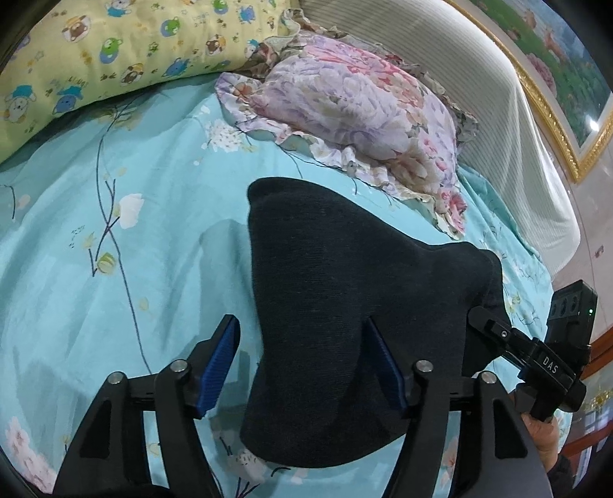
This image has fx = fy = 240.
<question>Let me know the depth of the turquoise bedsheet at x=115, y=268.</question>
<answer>Roughly 118 mm.</answer>
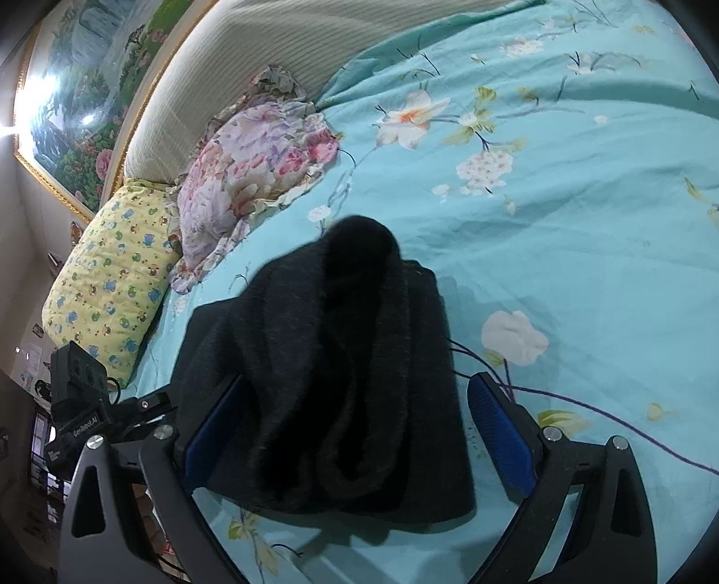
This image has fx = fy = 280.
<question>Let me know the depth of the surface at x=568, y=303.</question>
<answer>Roughly 98 mm.</answer>
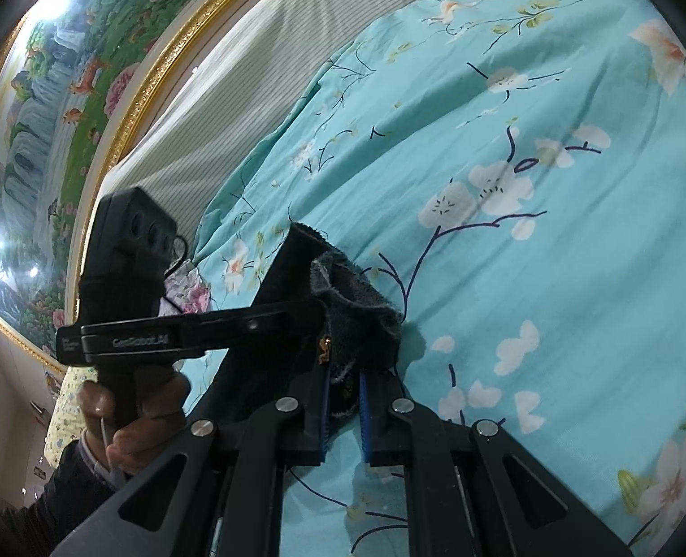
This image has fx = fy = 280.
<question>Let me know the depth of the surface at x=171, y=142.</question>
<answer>Roughly 464 mm.</answer>
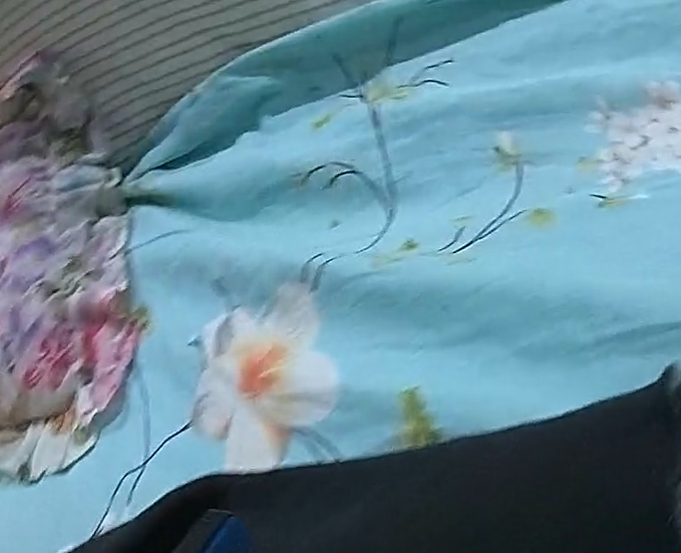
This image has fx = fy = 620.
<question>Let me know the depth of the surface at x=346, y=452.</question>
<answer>Roughly 228 mm.</answer>
